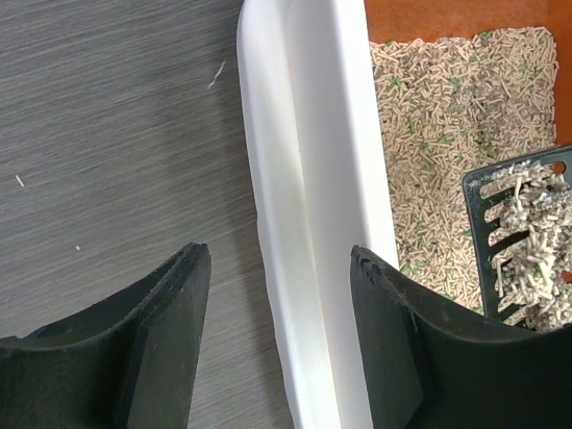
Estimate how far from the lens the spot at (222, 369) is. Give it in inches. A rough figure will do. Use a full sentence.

The spot at (222, 369) lies at roughly 12in from the camera.

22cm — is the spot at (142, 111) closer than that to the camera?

no

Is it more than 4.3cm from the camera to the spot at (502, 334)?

yes

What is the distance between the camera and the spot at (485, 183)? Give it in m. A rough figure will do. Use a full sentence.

The spot at (485, 183) has a depth from the camera of 0.18m.

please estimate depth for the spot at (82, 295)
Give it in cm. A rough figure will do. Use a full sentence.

Measured from the camera, the spot at (82, 295) is 29cm away.

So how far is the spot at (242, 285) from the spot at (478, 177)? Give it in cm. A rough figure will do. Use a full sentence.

The distance of the spot at (242, 285) from the spot at (478, 177) is about 19cm.

